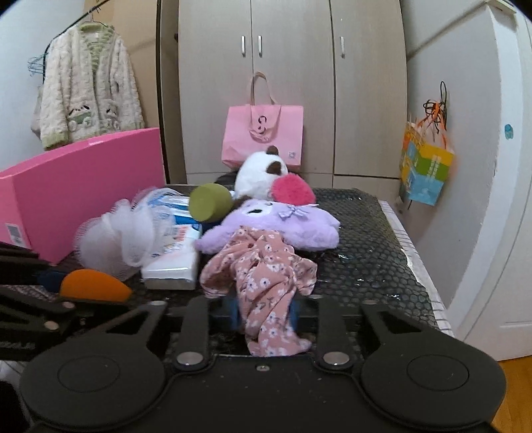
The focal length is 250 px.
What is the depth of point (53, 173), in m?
0.185
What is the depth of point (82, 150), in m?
0.222
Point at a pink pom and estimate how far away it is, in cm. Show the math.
Pixel: (291, 190)
Edge pixels: (271, 189), (311, 189)
Apparent size = 311 - 271 = 40 px
True size ≈ 4.4 cm
Depth = focal length * true size / apparent size = 250 * 4.4 / 40 = 27.5 cm
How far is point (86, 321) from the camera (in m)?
0.108
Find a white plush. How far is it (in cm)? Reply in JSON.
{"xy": [253, 182], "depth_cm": 28.6}
